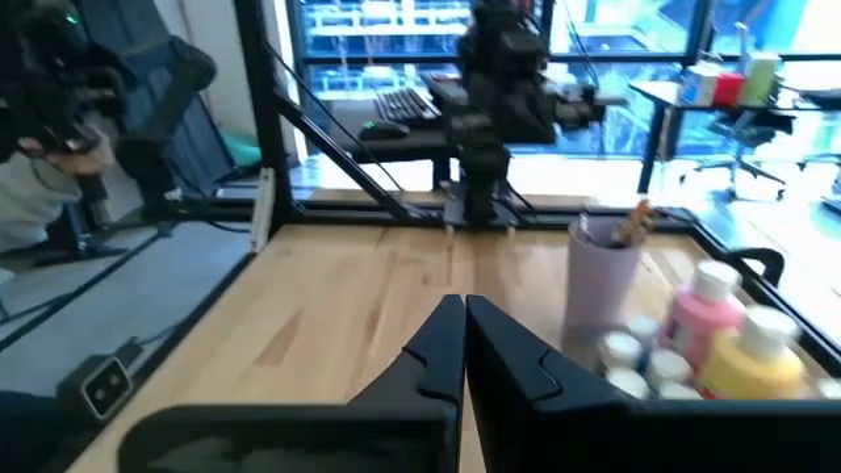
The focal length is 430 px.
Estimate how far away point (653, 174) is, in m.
2.632
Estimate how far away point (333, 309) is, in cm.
55.7
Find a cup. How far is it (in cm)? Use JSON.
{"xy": [599, 267], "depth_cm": 43.9}
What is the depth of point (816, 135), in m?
3.231
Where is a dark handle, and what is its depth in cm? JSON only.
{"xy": [769, 256], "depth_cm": 60.3}
